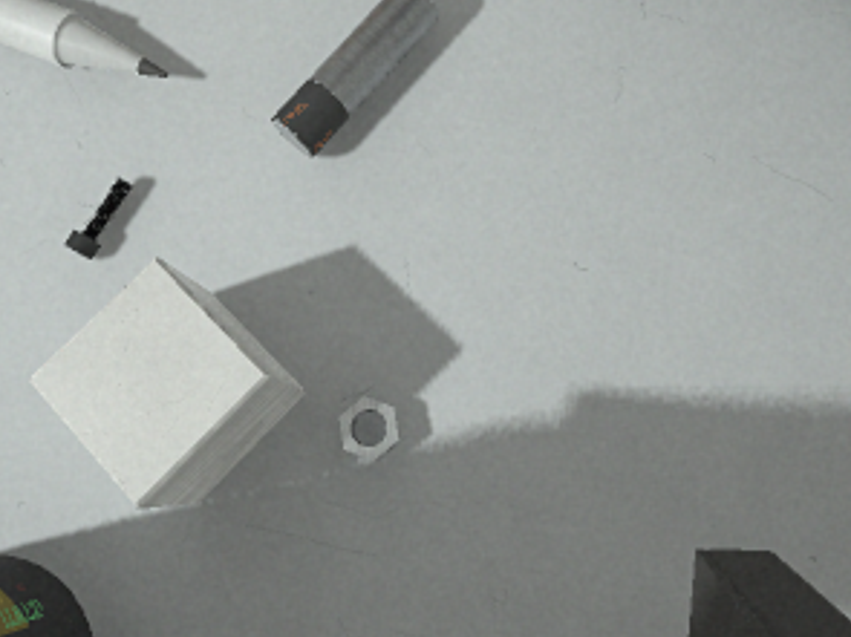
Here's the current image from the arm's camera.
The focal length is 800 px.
Need to align with the bolt at x=93, y=229: what's my horizontal and vertical correction (m)? Jog 0.071 m to the left and 0.044 m up.
Need to align with the block at x=165, y=387: what's my horizontal and vertical correction (m)? Jog 0.039 m to the left and 0.015 m up.
How far is the nut from the end of the gripper fingers (m)? The gap is 0.080 m.
In the camera on the hand, the battery is how much up or down from the gripper center line (m)? The battery is 0.084 m up.
What forward advance puts the fingertips level with the battery (m)? 0.104 m along the approach axis.
Project the fingertip-to-bolt at x=93, y=229 vector onto the approach axis: how long is it (m)? 0.103 m.
